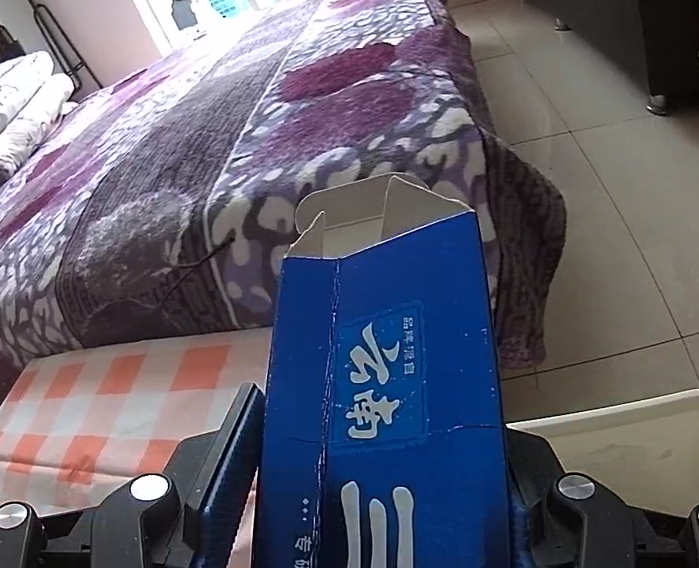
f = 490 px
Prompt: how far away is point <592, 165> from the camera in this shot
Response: 33.7 in

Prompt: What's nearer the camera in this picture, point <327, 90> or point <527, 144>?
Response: Point <327, 90>

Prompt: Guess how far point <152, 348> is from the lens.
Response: 19.7 in

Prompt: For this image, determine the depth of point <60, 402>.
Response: 19.2 in

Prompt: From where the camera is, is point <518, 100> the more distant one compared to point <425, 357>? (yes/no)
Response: Yes

